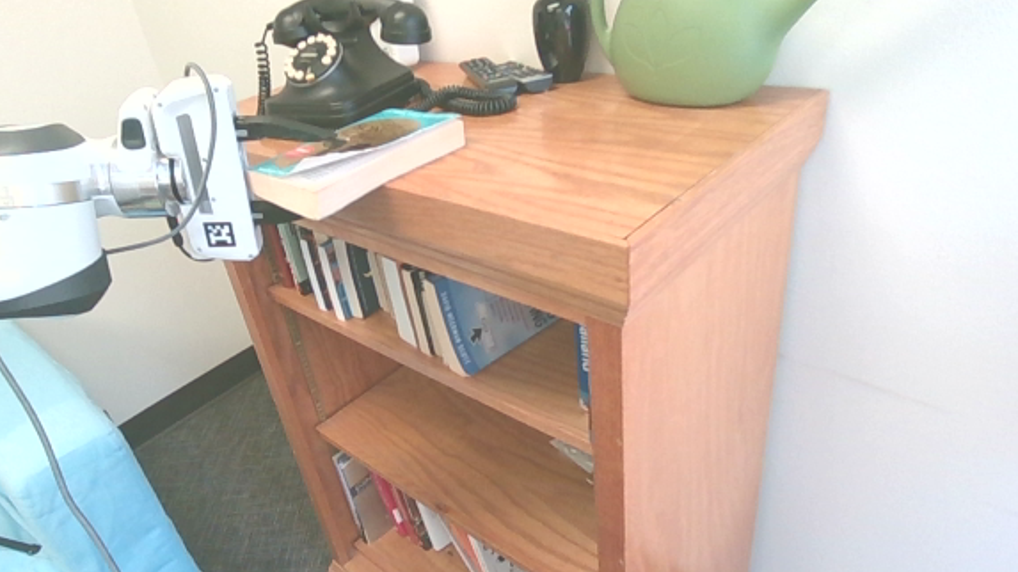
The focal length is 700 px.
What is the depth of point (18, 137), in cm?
60.9
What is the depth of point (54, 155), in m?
0.619
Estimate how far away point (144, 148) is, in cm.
68.5
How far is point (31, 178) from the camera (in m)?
0.609
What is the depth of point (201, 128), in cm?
69.2
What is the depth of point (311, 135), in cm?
70.8
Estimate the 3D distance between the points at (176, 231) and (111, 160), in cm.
10.5
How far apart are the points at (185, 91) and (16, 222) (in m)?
0.192
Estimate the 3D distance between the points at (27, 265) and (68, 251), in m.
0.035
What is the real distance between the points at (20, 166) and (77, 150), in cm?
5.4
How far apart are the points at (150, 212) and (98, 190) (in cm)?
5.1
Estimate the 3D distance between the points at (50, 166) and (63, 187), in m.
0.021
